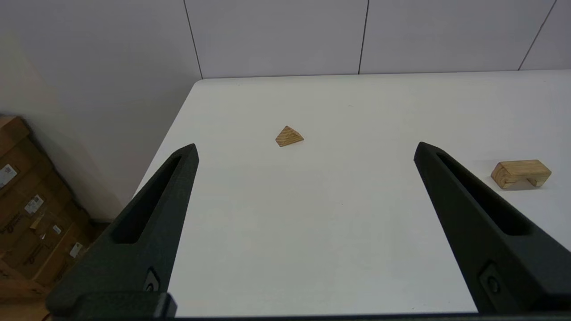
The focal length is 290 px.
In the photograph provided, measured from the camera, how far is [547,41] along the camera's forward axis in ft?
2.215

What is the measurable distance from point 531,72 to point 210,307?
90.7 centimetres

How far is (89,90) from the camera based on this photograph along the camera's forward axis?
0.765 metres

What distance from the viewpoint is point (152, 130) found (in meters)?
0.852

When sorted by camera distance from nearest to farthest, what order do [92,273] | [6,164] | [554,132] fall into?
1. [92,273]
2. [554,132]
3. [6,164]

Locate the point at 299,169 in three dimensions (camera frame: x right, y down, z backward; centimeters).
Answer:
(1.6, 0.8, -46.9)

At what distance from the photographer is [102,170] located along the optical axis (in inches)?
38.50

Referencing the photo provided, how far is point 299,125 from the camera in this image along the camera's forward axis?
1.835 ft

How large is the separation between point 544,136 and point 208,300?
0.635m

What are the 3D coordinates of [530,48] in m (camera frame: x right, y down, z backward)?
(0.580, -0.279, -0.687)

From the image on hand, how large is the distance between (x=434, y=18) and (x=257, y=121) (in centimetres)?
46.1

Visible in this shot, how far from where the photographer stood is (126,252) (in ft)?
0.228

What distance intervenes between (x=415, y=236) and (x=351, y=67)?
18.91 inches

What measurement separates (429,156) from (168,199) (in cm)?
9.5

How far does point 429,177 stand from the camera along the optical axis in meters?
0.111

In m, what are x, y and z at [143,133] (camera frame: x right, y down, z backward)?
(-0.439, -0.092, -0.860)

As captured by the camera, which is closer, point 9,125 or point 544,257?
point 544,257

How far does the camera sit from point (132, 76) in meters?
0.732

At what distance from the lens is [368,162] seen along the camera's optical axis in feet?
1.569

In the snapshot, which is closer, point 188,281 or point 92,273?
point 92,273

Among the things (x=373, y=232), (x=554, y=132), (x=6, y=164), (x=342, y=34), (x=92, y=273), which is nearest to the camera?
(x=92, y=273)

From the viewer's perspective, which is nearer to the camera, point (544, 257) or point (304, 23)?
point (544, 257)

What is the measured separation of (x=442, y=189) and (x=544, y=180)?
17.53 inches
